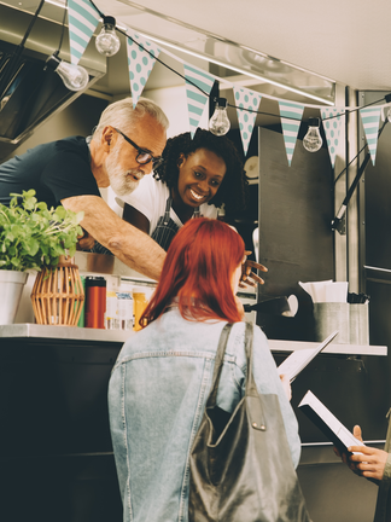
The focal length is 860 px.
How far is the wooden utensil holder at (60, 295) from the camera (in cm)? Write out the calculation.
Edge pixels: (61, 255), (61, 325)
Physical size ≈ 31.1 cm
Size in pixels = 325 - 255 = 70 px
Depth = focal length · physical size / size in pixels = 860 · 31.1 / 70 = 382.1 cm
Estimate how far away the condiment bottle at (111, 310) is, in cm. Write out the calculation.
Edge pixels: (112, 290), (112, 329)
Physical size ≈ 19.6 cm
Size in pixels = 329 - 290 = 39 px
Depth = focal length · physical size / size in pixels = 860 · 19.6 / 39 = 432.2 cm
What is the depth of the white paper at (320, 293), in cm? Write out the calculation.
Edge pixels: (298, 284), (348, 284)
Physical size ≈ 32.0 cm
Size in pixels = 348 - 298 = 50 px
Depth = focal length · physical size / size in pixels = 860 · 32.0 / 50 = 550.4 cm
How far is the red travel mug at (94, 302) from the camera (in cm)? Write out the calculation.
Edge pixels: (95, 276), (95, 328)
Physical size ≈ 25.1 cm
Size in pixels = 328 - 276 = 52 px
Depth = focal length · physical size / size in pixels = 860 · 25.1 / 52 = 415.1 cm
